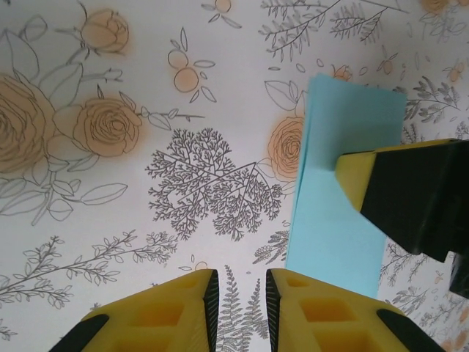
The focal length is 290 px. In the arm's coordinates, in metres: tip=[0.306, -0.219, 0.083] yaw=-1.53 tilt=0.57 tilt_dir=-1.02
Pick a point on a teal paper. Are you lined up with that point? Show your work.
Teal paper: at (335, 247)
Going straight down, the gripper lands at: (179, 221)
Gap right in the picture: about 0.119 m
Gap up in the picture: about -0.043 m
Picture right, in the arm's axes = (cos(yaw), sin(yaw)) = (cos(-1.53), sin(-1.53)) = (0.041, -0.999)
Picture up, in the arm's axes = (-sin(yaw), cos(yaw)) = (0.999, 0.041)
Move = gap right * picture right + gap up * picture up = 0.119 * (0.041, -0.999) + (-0.043) * (0.999, 0.041) = (-0.038, -0.121) m
New position = tip + move = (0.306, -0.219) + (-0.038, -0.121) = (0.268, -0.340) m
Length of the move = sqrt((-0.038)^2 + (-0.121)^2) = 0.127 m
Lined up (within 0.02 m)? 0.127 >= 0.02, so no
